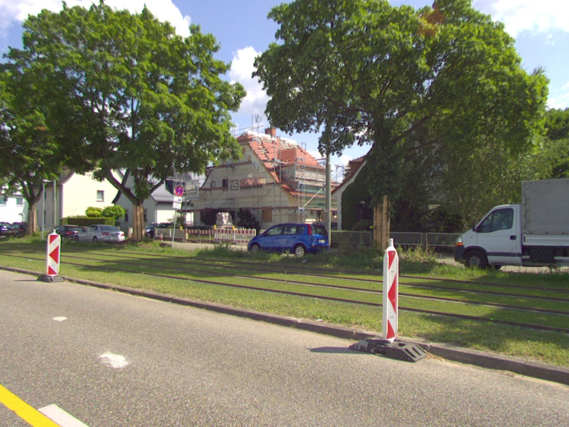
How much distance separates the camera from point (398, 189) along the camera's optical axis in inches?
653

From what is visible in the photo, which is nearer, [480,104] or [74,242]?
[480,104]

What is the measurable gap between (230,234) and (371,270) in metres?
19.5

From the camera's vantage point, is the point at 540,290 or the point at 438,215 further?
the point at 438,215

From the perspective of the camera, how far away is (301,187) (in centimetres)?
3596

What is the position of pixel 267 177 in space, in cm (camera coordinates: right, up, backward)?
(-150, 311, -3885)

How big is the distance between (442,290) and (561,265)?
536 cm

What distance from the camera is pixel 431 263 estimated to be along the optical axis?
48.7 ft

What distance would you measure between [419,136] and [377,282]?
1513 cm

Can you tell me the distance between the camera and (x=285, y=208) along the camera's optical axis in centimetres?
3617

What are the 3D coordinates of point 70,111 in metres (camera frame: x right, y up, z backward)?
(-11.27, 5.21, -23.14)

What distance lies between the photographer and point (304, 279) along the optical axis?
12200 mm

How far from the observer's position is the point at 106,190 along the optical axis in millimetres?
64536

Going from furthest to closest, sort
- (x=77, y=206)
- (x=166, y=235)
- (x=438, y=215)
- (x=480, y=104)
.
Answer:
(x=77, y=206) > (x=166, y=235) > (x=438, y=215) > (x=480, y=104)

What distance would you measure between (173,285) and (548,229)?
10.6m

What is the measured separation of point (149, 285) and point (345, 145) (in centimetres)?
1394

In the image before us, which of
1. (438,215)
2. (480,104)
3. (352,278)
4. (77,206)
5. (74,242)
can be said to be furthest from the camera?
(77,206)

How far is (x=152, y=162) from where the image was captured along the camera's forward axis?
23832mm

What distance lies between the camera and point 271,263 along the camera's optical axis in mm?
16995

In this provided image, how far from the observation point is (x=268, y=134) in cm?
4499

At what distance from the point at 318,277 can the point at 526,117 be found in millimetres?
8062

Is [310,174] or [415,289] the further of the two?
[310,174]

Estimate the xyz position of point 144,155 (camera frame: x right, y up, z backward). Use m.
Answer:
(-7.71, 3.07, -24.22)
